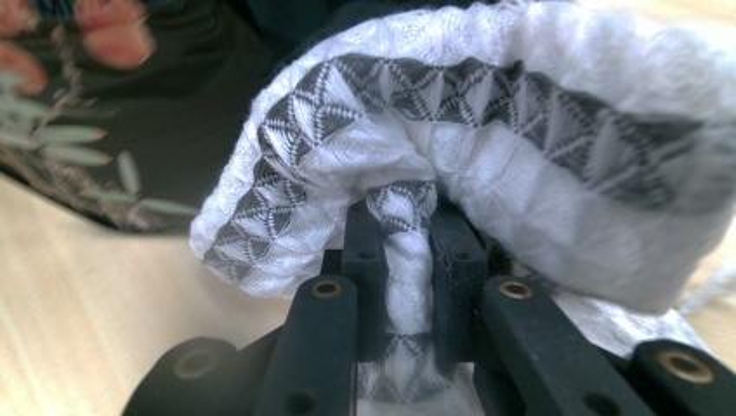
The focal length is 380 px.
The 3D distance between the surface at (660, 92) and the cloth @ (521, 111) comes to 2 centimeters.
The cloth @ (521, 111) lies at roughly 8 centimeters from the camera.
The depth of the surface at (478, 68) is 8 centimeters.
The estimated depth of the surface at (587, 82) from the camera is 7 centimeters.
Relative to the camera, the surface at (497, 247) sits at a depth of 9 centimeters.
